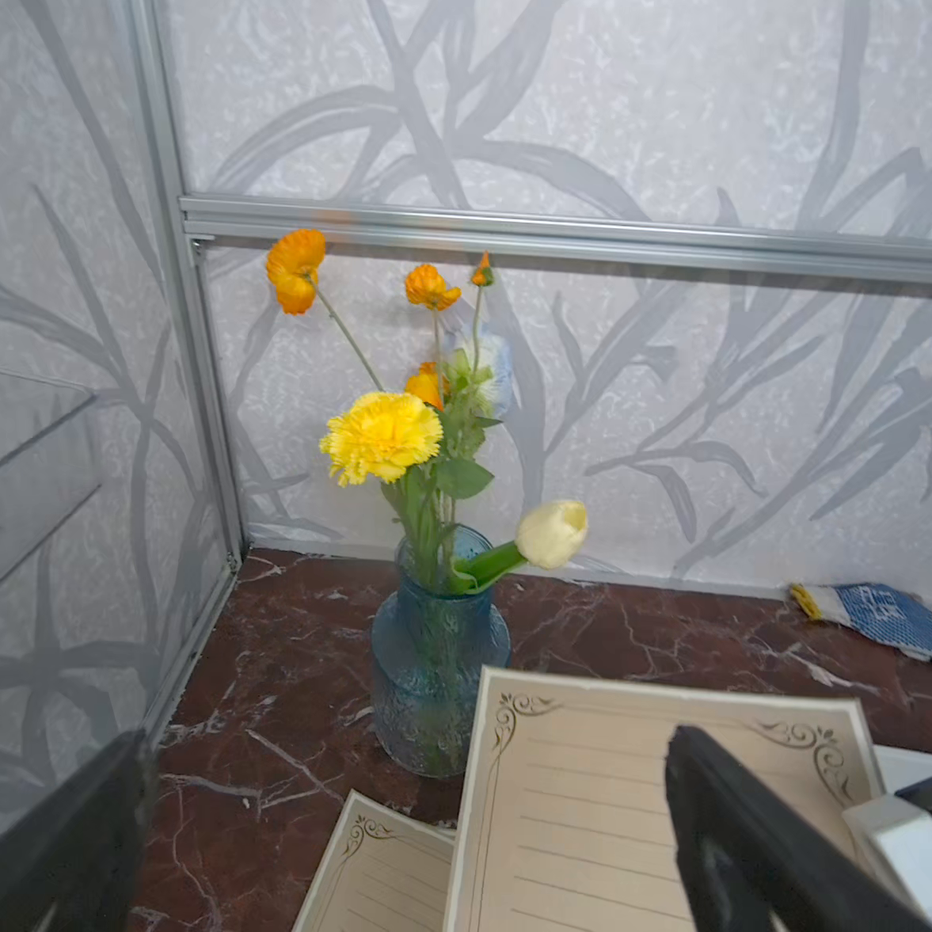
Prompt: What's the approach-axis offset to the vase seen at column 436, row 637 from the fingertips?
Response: 0.246 meters

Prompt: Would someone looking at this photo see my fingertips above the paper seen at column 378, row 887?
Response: Yes

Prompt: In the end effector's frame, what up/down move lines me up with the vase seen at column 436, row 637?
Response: Down 0.217 meters

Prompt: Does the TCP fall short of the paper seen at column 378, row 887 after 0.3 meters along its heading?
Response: No

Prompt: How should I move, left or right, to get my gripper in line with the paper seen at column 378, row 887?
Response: Left

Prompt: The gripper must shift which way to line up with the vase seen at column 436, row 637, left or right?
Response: Right

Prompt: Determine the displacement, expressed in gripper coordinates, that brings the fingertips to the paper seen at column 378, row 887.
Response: Left 0.024 meters, down 0.371 meters, forward 0.160 meters

